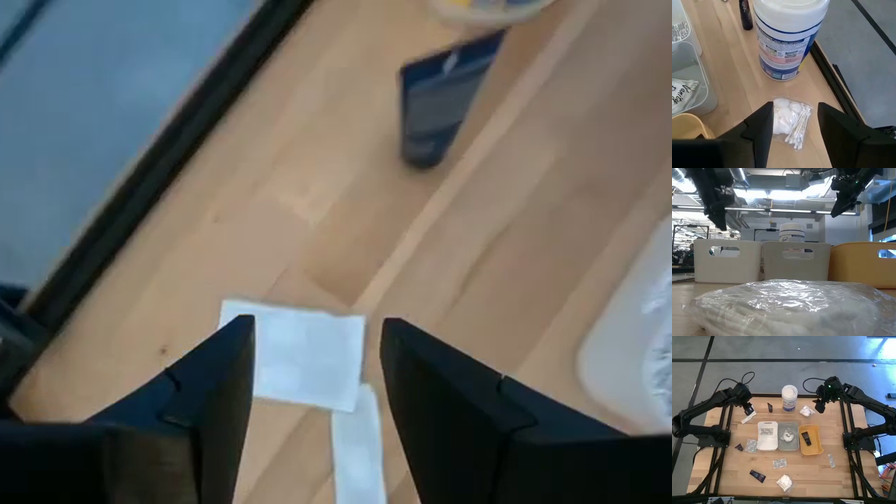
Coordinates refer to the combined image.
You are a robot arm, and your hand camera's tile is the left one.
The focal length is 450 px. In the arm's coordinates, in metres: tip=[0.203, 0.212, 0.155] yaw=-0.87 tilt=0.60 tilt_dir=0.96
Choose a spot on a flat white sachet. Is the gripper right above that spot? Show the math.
Flat white sachet: pixel (306, 356)
Where the gripper would land: (343, 352)
Gap right in the image ≈ -0.022 m
Gap up in the image ≈ -0.003 m
Image right, in the arm's axes = (cos(yaw), sin(yaw)) = (cos(-0.87), sin(-0.87)) = (0.645, -0.764)
Image up, in the arm's axes = (-sin(yaw), cos(yaw)) = (0.764, 0.645)
Move = gap right * image right + gap up * image up = -0.022 * (0.645, -0.764) + (-0.003) * (0.764, 0.645) = (-0.016, 0.015) m
New position = tip + move = (0.203, 0.212) + (-0.016, 0.015) = (0.187, 0.227) m
Length of the move = sqrt((-0.016)^2 + 0.015^2) = 0.022 m
Lined up (within 0.02 m)? 0.022 >= 0.02, so no
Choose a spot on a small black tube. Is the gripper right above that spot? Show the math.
Small black tube: pixel (444, 103)
Where the gripper would land: (343, 352)
Gap right in the image ≈ 0.056 m
Gap up in the image ≈ 0.114 m
Image right, in the arm's axes = (cos(yaw), sin(yaw)) = (cos(-0.87), sin(-0.87)) = (0.645, -0.764)
Image up, in the arm's axes = (-sin(yaw), cos(yaw)) = (0.764, 0.645)
Move = gap right * image right + gap up * image up = 0.056 * (0.645, -0.764) + 0.114 * (0.764, 0.645) = (0.123, 0.031) m
New position = tip + move = (0.203, 0.212) + (0.123, 0.031) = (0.326, 0.243) m
Length of the move = sqrt(0.123^2 + 0.031^2) = 0.127 m
Lined up (within 0.02 m)? 0.127 >= 0.02, so no
